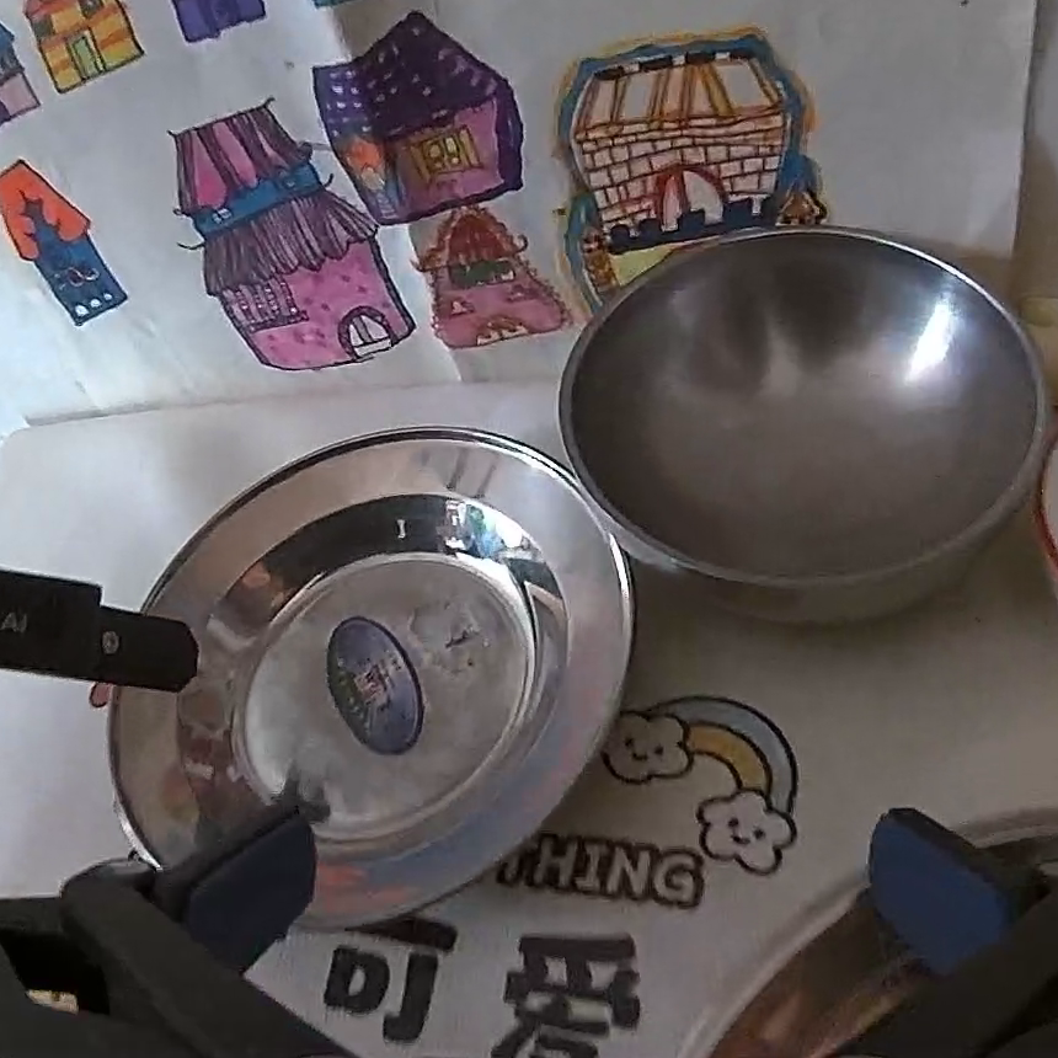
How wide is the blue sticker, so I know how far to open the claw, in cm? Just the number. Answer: 2.6
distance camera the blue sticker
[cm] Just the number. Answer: 25.8
